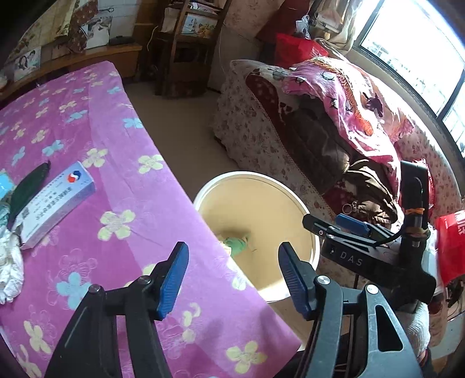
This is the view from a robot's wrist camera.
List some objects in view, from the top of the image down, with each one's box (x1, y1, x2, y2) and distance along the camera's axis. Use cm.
1. brown wooden chair: [154, 0, 232, 97]; 96.1 cm
2. pink floral blanket: [282, 57, 415, 198]; 49.4 cm
3. floral covered sofa: [212, 60, 462, 287]; 74.6 cm
4. white plastic bucket: [194, 171, 320, 302]; 44.3 cm
5. green crumpled wrapper: [216, 234, 250, 257]; 48.1 cm

